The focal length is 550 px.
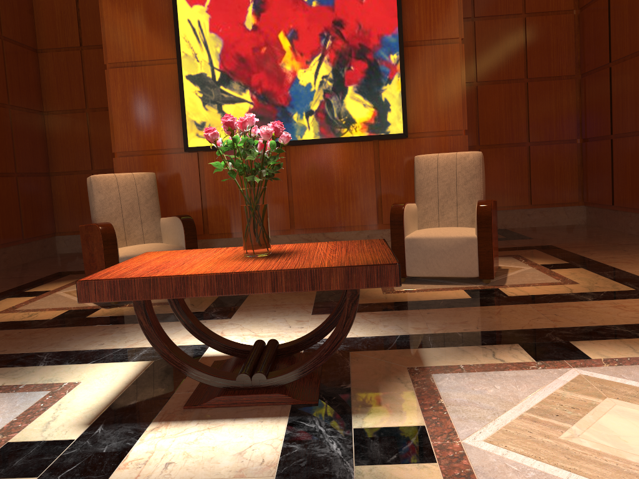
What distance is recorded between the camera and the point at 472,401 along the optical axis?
2024 millimetres

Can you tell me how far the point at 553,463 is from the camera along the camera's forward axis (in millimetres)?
1580

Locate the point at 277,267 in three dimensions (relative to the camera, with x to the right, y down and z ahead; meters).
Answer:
(-0.15, 0.18, 2.01)

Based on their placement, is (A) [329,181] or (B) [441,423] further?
(A) [329,181]

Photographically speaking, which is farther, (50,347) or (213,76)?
(213,76)

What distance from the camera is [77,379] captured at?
251 cm

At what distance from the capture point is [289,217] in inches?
199

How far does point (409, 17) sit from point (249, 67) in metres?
1.47

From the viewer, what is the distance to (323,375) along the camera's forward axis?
7.80 ft

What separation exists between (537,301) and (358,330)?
119cm

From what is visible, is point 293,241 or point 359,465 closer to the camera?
point 359,465

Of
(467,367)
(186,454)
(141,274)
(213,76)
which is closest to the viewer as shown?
(186,454)

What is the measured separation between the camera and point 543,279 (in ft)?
13.2

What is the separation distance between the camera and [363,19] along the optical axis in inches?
189

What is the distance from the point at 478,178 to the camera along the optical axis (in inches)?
170

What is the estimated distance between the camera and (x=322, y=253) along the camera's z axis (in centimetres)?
229

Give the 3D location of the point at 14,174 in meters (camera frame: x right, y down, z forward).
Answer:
(-3.62, -0.50, 6.56)

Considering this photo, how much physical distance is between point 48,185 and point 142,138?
299 cm

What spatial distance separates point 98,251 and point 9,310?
79 centimetres

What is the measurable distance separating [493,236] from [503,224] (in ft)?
11.1

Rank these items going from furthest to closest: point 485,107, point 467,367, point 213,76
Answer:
point 485,107 > point 213,76 > point 467,367

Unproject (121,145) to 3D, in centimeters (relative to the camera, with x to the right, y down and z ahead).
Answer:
(-181, -66, 504)

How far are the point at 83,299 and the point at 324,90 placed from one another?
10.9 feet
